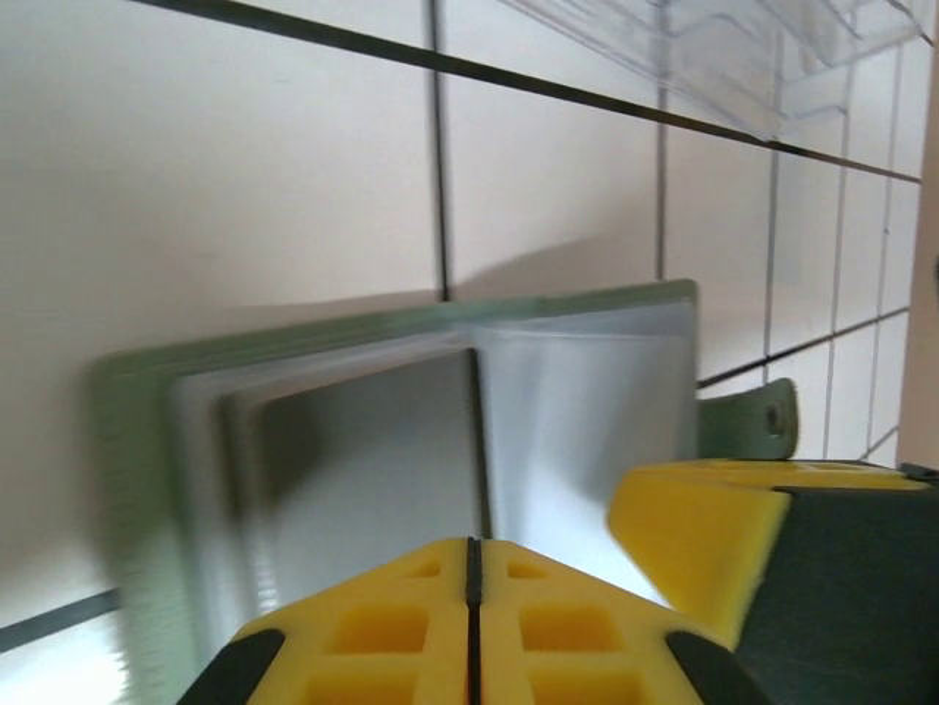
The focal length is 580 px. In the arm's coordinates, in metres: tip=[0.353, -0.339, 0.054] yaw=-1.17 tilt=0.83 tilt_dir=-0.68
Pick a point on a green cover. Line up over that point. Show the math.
Green cover: at (132, 382)
Spot straight below the gripper: (354, 509)
Offset right in the image: about -0.038 m
Offset up in the image: about 0.029 m
Image right, in the arm's axes = (cos(yaw), sin(yaw)) = (cos(-1.17), sin(-1.17)) = (0.390, -0.921)
Image up, in the arm's axes = (-sin(yaw), cos(yaw)) = (0.921, 0.390)
Move = offset right * image right + offset up * image up = -0.038 * (0.390, -0.921) + 0.029 * (0.921, 0.390) = (0.012, 0.046) m
New position = tip + move = (0.353, -0.339) + (0.012, 0.046) = (0.365, -0.293) m
Length of the move = sqrt(0.012^2 + 0.046^2) = 0.048 m
Already lined up (within 0.02 m)? 0.048 >= 0.02, so no
